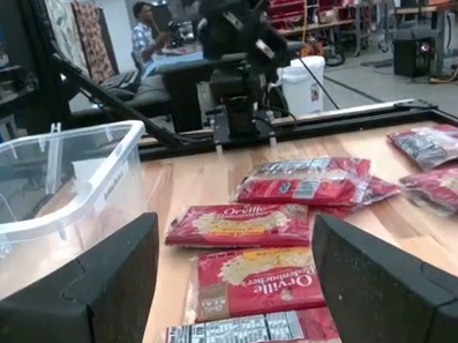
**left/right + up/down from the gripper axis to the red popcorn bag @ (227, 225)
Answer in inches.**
Right: 0.6 inches and down: 6.0 inches.

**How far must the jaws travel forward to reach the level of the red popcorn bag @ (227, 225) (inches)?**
10.7 inches.

